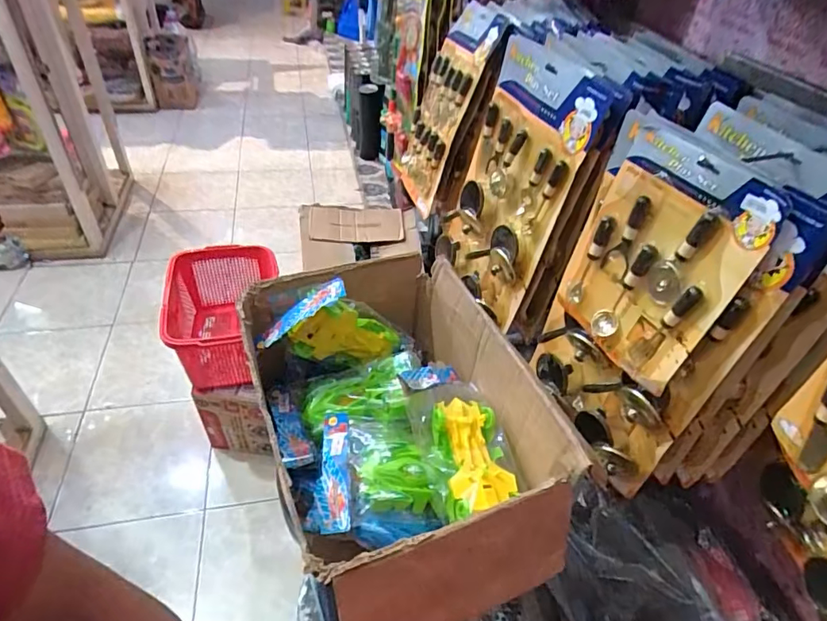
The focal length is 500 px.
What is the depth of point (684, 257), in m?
0.628
